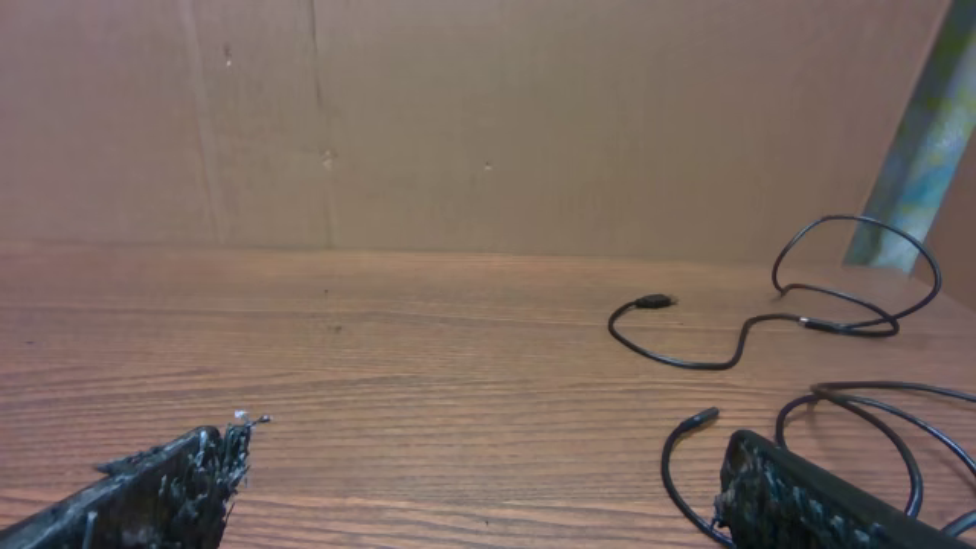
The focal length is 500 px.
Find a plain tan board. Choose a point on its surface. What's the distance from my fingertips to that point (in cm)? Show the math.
Where the fingertips would meet: at (482, 453), depth ≈ 9.5 cm
Plain tan board: at (651, 128), depth ≈ 56.8 cm
Ahead = object depth − fingertip depth = 56.8 − 9.5 = 47.3 cm
Right of the fingertips ≈ 19.4 cm
Down from the fingertips ≈ -20.0 cm
Total distance = √(ahead² + right² + down²) = √(47.3² + 19.4² + (-20.0)²) = 54.9 cm
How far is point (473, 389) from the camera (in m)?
0.393
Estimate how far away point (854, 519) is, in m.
0.063
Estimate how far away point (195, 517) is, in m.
0.081
